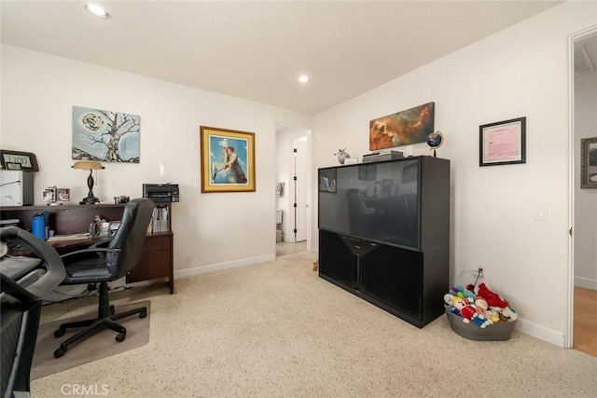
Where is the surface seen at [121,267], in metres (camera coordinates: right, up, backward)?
(-1.41, -0.54, -1.93)

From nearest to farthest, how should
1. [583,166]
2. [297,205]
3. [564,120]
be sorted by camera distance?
[564,120], [583,166], [297,205]

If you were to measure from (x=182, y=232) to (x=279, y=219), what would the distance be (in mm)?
2719

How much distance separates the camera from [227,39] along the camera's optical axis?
7.41ft

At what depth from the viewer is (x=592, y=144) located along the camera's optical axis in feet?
9.44

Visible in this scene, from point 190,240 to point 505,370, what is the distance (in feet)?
11.1

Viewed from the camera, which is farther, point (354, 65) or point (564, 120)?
point (354, 65)

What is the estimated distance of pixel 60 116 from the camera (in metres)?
2.57

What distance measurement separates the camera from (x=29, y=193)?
235 centimetres

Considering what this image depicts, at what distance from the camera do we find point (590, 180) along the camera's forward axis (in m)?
2.88

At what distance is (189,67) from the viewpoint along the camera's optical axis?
279 centimetres

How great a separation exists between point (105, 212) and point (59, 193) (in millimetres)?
440

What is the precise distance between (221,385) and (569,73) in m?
3.27

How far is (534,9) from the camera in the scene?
1899mm

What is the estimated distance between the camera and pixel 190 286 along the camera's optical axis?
300 cm

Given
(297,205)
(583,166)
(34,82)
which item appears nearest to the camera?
(34,82)

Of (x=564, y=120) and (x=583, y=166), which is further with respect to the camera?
(x=583, y=166)

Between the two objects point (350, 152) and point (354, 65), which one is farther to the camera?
point (350, 152)

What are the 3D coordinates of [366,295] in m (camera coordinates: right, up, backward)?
(0.73, -1.04, -2.62)

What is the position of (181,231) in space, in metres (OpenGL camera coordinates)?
(-1.58, -0.44, -3.28)

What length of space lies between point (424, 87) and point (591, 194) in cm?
239

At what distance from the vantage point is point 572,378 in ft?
5.01

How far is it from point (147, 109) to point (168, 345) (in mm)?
2678
